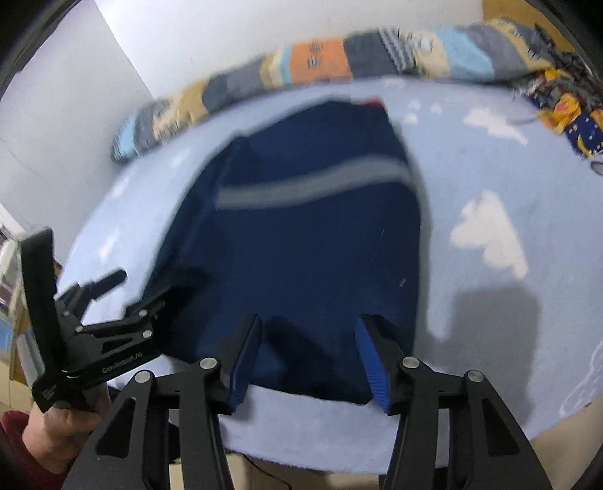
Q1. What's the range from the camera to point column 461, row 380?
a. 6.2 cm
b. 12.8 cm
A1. a. 6.2 cm

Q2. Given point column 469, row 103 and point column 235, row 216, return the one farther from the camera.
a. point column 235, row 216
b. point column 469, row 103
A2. b. point column 469, row 103

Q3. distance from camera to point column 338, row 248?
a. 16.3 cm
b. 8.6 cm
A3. a. 16.3 cm

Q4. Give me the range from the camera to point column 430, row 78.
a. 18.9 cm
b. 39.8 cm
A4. b. 39.8 cm

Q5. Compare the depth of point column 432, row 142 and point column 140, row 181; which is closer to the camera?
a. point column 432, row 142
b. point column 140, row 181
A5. a. point column 432, row 142

